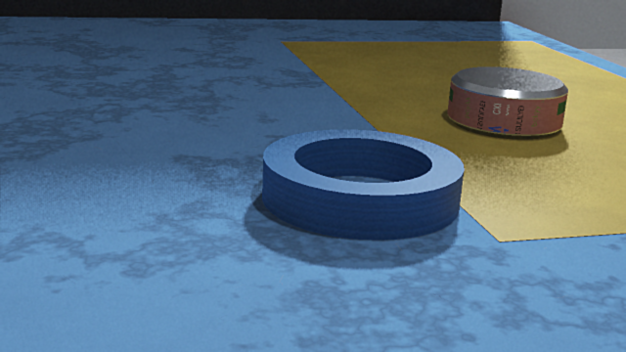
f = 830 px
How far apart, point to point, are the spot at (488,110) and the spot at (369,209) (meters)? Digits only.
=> 0.209
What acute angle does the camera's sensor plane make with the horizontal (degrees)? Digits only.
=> 70
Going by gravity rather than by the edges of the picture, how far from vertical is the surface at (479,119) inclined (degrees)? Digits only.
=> 0
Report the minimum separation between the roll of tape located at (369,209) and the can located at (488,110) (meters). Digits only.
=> 0.107
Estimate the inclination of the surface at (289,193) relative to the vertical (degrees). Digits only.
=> 0
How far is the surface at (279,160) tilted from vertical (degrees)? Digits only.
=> 90
